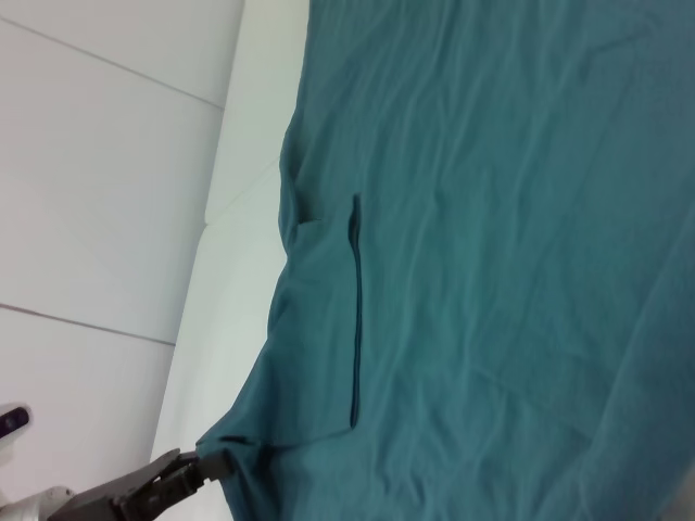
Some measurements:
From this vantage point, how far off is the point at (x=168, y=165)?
about 101.0 cm
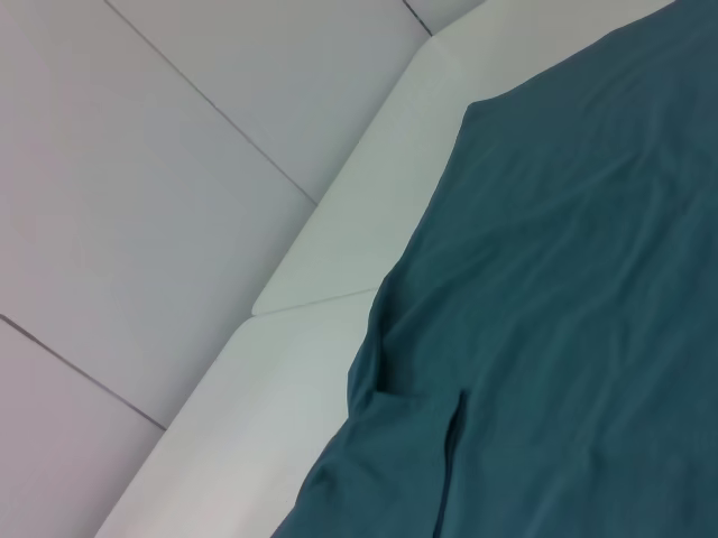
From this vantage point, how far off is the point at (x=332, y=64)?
about 106.4 cm
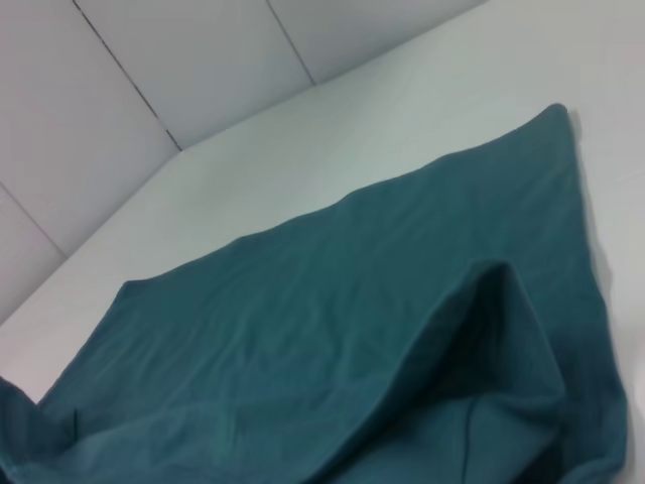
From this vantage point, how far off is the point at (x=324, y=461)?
about 32.2 cm
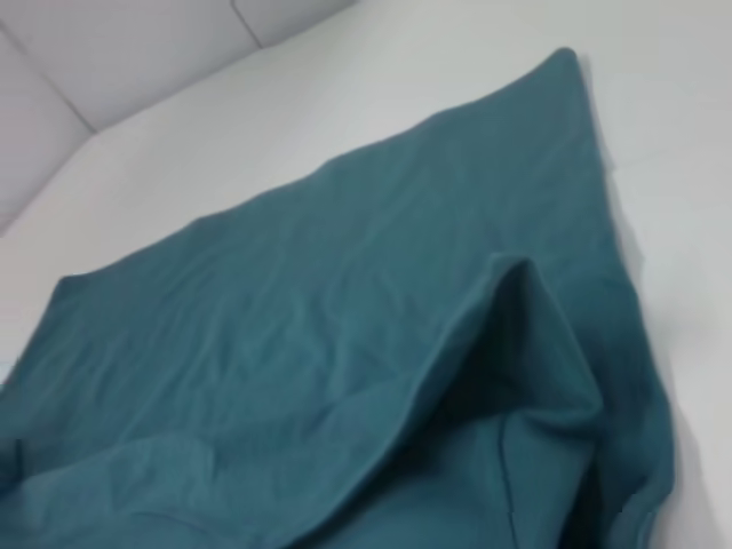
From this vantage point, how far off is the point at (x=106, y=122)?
about 119.2 cm
